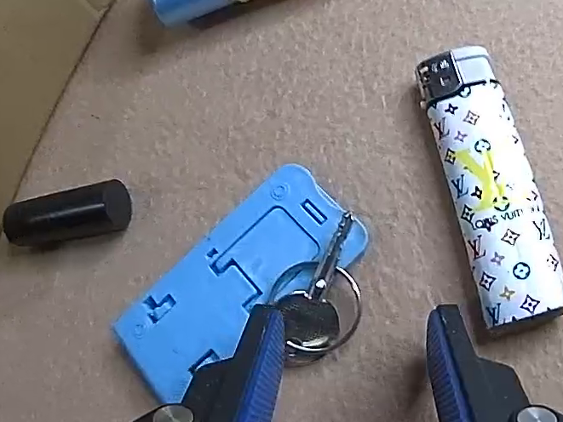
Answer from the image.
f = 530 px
Prompt: To tow the black cylinder at (x=66, y=213) over to the patterned lighter, which way should the robot drag it, left or right?
Response: Right

Prompt: If this photo were mirrored horizontally, which would appear on the right, the patterned lighter or the black cylinder at (x=66, y=213)?
Response: The black cylinder

